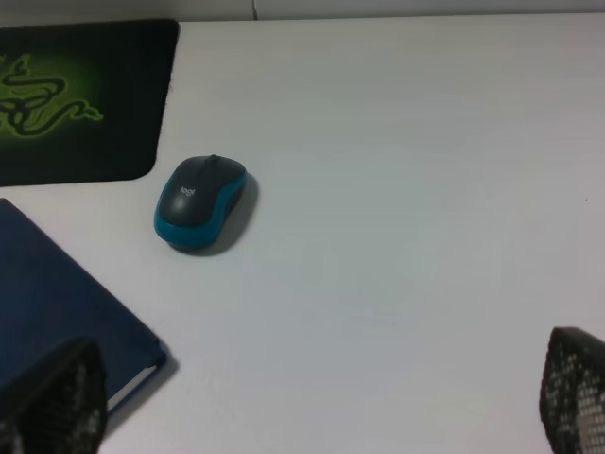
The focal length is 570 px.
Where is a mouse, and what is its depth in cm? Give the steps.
Position in the image: (200, 200)
Endpoints: (171, 246), (221, 157)
Apparent span = sqrt((221 - 171)^2 + (246 - 157)^2) = 102 px
Actual span: about 8.3 cm
Depth = focal length * actual span / apparent span = 570 * 8.3 / 102 = 46.4 cm
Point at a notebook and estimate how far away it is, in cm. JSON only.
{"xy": [57, 294], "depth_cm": 42.0}
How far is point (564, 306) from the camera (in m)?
0.397
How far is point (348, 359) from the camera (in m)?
0.385
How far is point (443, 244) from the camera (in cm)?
43.5
